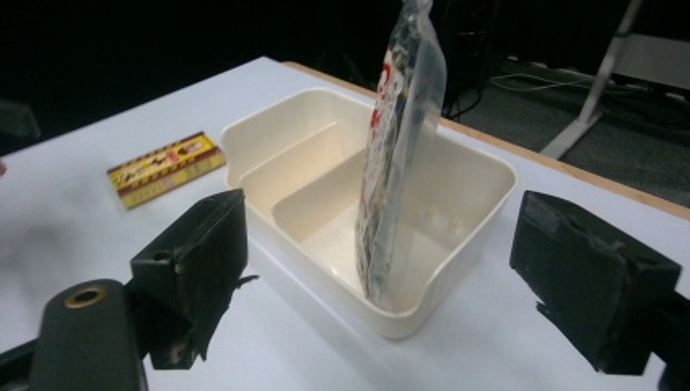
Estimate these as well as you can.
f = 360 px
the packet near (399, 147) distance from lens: 17 cm
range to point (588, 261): 7 cm
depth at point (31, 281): 33 cm
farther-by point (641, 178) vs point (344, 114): 93 cm
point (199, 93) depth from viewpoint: 60 cm
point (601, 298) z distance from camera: 7 cm
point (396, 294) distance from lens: 29 cm
